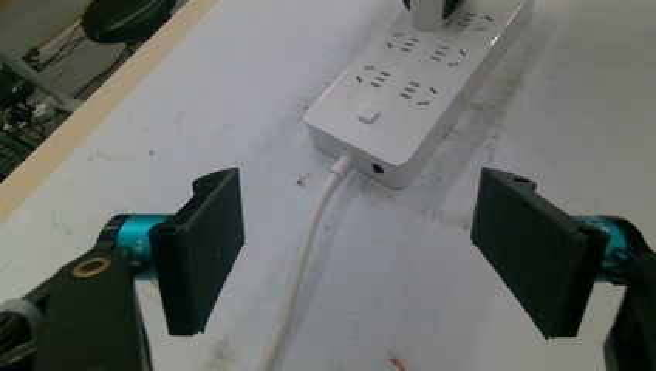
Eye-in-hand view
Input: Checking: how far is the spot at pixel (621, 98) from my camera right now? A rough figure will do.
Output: about 0.23 m
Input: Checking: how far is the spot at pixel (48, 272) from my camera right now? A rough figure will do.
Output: about 0.26 m
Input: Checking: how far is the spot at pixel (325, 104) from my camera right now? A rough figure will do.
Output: about 0.25 m
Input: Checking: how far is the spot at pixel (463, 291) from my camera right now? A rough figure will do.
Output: about 0.19 m
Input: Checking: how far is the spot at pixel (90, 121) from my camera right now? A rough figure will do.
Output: about 0.37 m
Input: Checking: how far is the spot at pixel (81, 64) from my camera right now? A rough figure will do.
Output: about 1.82 m
